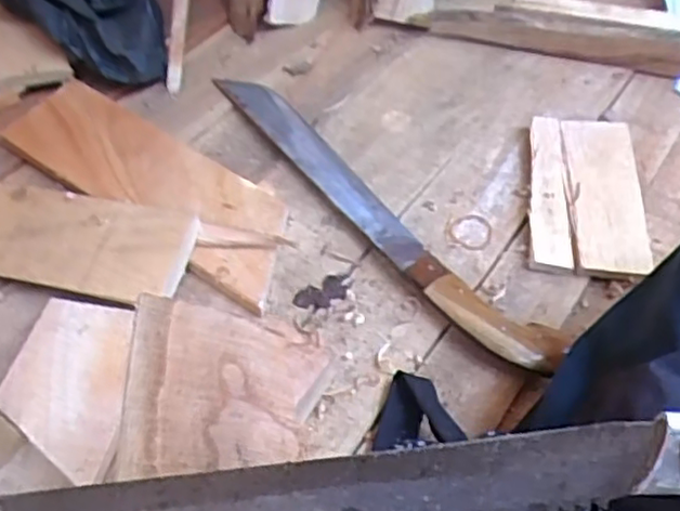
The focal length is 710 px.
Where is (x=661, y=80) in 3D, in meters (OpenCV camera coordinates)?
(0.342, -0.186, 0.760)

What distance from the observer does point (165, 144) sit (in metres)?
0.652

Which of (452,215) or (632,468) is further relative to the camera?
(452,215)

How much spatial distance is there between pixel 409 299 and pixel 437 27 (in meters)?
0.372

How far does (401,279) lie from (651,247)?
220 mm

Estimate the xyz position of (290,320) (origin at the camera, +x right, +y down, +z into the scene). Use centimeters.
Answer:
(-3.9, 5.1, 56.0)

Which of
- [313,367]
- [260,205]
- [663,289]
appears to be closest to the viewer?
[663,289]

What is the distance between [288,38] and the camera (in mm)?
789

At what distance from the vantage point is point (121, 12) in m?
0.719

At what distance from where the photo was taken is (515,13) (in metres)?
0.770

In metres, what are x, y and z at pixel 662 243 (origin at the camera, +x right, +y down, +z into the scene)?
(0.282, -0.011, 0.624)

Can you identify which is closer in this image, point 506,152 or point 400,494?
point 400,494

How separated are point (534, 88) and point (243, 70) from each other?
0.308m

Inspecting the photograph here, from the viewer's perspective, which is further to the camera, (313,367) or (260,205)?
(260,205)

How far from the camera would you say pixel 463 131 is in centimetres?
70.0

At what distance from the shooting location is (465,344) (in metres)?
0.545

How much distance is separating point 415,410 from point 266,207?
222 mm

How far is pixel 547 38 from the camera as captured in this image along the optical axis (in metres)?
0.776

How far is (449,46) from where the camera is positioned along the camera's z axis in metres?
0.797

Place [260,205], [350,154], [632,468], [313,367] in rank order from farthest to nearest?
[350,154] > [260,205] > [313,367] > [632,468]

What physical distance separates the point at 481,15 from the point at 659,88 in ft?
0.671

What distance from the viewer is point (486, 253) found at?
0.602 metres

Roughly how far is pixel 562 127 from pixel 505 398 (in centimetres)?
30.2
